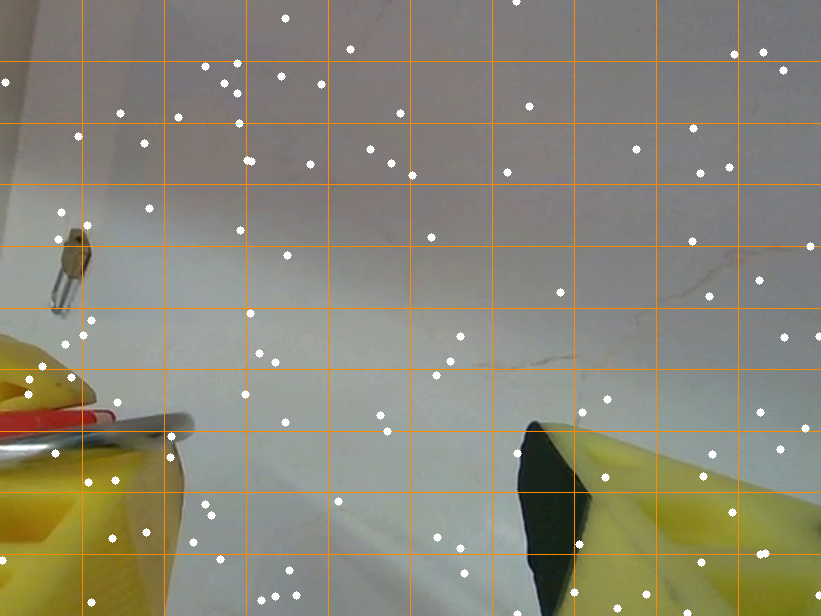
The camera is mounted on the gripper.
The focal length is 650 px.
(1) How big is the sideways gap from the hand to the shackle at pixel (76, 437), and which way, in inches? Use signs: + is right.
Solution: -1.4
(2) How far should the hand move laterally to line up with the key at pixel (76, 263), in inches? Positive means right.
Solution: -8.3
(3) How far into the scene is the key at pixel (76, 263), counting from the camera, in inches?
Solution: 19.1
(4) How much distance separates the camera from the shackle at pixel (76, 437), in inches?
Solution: 3.1
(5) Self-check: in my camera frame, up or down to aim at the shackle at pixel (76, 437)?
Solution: up
